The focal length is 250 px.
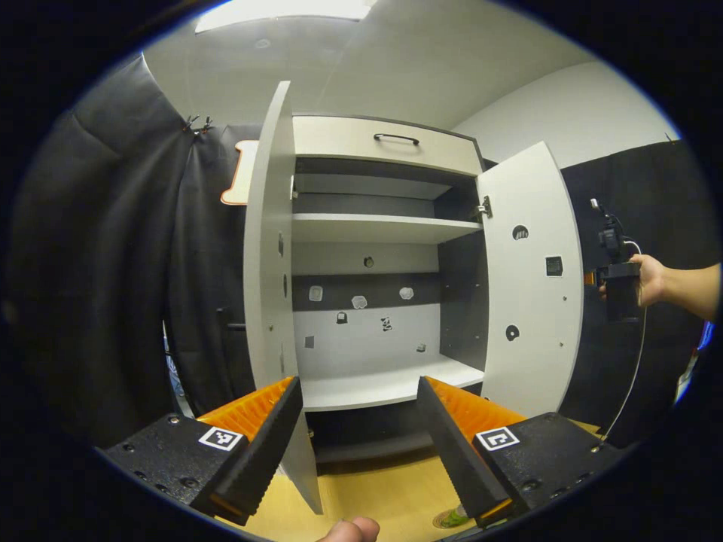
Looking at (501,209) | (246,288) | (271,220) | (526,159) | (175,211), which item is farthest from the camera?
(175,211)

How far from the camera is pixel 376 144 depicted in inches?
19.07

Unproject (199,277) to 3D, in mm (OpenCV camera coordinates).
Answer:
(-528, 22, 661)

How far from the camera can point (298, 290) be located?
26.58 inches

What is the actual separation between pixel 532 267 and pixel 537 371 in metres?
0.235

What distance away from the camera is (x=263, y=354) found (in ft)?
0.560

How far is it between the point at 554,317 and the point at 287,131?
0.557 metres

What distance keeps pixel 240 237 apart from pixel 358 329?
505mm

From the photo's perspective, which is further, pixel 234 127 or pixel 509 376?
pixel 234 127

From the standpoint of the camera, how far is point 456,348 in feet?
2.171

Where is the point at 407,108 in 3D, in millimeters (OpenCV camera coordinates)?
(410, -1645, 1648)

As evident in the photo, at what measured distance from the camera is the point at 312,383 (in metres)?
0.551

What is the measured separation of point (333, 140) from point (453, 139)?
0.335 metres

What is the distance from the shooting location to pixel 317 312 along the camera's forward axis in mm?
682

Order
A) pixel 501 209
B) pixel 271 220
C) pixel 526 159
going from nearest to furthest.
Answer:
pixel 271 220, pixel 526 159, pixel 501 209

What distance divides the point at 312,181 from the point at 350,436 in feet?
2.686

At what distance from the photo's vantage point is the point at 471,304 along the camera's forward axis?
0.605 m

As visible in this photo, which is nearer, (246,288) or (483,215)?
(246,288)

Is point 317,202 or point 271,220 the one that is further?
point 317,202

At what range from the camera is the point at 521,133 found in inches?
48.00

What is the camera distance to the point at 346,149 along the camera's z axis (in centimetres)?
46.9

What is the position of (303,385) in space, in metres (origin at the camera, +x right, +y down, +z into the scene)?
(-0.147, 0.329, 0.539)

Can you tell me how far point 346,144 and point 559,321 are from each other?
59.1 cm
